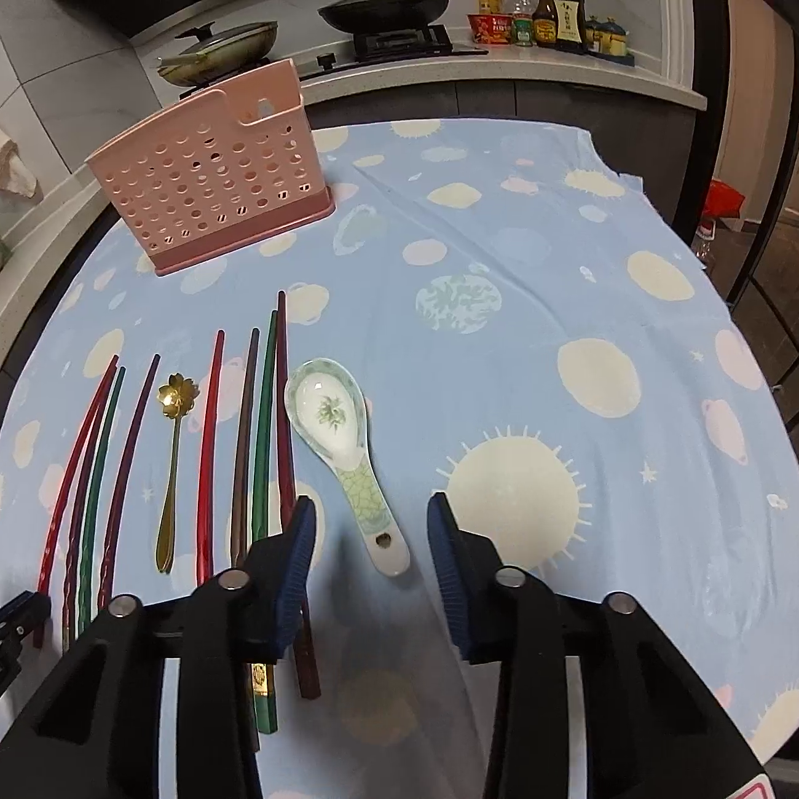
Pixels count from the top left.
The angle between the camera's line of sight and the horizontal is 57°.
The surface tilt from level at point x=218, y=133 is 87°.
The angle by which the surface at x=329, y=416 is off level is 7°.
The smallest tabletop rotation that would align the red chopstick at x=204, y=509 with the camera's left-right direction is 79°.
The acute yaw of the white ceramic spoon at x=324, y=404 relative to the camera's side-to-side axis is 65°.
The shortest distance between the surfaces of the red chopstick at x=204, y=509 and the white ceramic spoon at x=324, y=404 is 4.8 cm.
